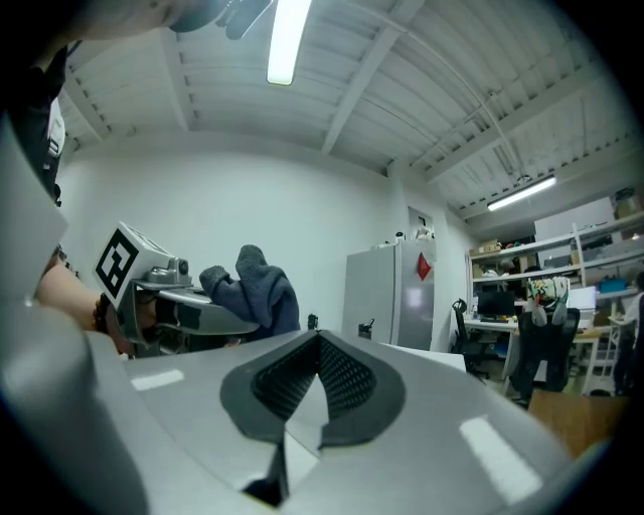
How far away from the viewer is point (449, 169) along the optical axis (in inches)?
57.14

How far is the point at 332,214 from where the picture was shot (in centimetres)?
148.5

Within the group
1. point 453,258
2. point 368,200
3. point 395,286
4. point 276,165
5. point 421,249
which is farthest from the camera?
point 453,258

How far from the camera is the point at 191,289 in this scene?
0.150m

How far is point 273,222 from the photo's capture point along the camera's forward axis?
128.4 centimetres

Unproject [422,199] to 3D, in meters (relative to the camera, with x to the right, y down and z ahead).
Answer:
(1.294, -0.720, 1.685)

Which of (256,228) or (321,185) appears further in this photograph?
(321,185)

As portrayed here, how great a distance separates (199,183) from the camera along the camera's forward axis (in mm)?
1113

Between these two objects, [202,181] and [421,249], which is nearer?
[421,249]

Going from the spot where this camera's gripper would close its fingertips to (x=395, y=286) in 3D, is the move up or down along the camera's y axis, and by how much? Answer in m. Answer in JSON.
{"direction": "down", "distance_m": 0.131}

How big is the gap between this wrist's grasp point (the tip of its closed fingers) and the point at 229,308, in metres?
0.074

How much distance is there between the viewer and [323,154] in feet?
5.237

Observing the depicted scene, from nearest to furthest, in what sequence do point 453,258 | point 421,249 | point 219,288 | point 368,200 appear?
point 219,288 < point 421,249 < point 368,200 < point 453,258

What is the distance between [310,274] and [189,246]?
1061 millimetres

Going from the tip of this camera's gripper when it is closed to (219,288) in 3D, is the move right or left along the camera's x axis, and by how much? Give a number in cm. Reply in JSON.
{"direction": "left", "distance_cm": 8.0}

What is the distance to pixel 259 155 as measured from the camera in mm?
1343

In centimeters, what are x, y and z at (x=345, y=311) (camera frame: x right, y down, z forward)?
(20.0, 46.9, 121.9)

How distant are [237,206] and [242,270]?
1342 millimetres

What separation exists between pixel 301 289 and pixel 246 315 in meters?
1.172

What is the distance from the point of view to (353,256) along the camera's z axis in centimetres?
125.6

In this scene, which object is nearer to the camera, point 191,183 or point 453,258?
point 191,183

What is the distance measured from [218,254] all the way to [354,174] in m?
1.676

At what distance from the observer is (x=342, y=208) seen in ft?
5.036

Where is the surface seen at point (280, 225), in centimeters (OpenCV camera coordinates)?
(-36.6, -26.1, 129.9)

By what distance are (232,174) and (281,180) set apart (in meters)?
0.476

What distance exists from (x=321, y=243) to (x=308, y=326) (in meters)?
0.735

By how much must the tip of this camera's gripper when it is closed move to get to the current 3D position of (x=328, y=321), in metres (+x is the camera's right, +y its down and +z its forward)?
(0.068, 0.536, 1.181)
